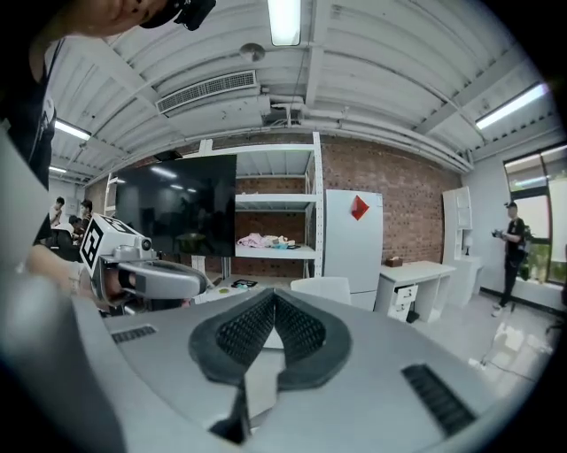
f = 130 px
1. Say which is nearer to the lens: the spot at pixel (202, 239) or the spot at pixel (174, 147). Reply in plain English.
That would be the spot at pixel (202, 239).
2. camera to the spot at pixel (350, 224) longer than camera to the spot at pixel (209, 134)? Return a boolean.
false
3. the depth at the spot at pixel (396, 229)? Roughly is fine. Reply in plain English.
About 5 feet from the camera.
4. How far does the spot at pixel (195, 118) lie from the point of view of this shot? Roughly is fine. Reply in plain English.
4 feet from the camera.
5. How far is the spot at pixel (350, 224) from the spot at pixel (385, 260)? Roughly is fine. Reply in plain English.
It's about 4 feet.
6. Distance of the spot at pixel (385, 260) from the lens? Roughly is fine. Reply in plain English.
About 5 feet.
